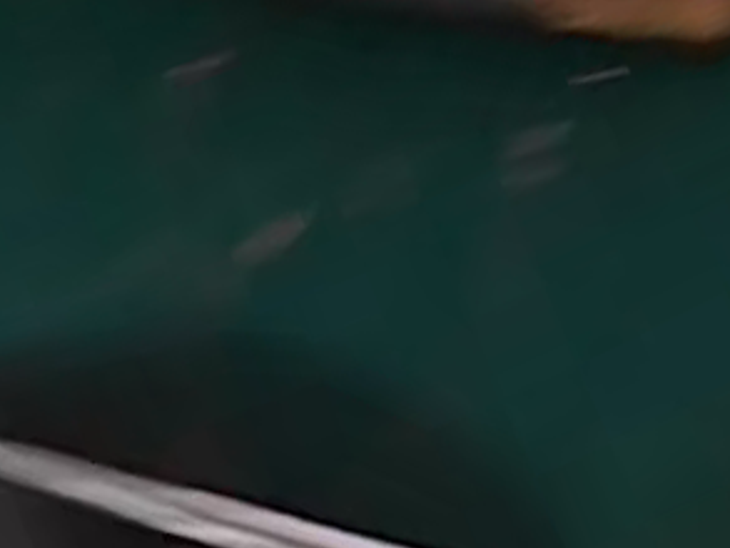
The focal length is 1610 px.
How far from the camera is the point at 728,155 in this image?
36.4 centimetres

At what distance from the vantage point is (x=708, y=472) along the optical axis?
1.076ft

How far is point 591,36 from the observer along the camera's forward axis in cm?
37.0

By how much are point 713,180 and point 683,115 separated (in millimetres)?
18

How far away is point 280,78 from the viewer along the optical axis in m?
0.365

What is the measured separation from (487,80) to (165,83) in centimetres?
7.3

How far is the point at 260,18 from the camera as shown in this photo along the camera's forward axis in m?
0.373

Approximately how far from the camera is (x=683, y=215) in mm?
358

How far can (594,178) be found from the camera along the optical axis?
0.360m

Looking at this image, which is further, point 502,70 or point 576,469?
point 502,70

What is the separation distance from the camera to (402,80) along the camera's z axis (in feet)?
1.192

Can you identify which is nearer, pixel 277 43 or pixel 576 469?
pixel 576 469

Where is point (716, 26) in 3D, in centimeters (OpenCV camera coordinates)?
(8.2, -5.7, 37.1)

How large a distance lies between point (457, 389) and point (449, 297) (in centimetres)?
1.8

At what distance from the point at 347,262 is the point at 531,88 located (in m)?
0.072

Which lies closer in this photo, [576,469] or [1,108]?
[576,469]

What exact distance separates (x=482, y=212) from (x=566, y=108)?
0.174ft

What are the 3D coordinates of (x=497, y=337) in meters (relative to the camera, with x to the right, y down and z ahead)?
(0.026, 0.013, 0.319)

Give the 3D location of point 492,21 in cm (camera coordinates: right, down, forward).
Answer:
(2.9, -5.8, 36.9)

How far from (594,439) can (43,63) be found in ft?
0.493

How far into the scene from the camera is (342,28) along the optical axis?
37.1 cm
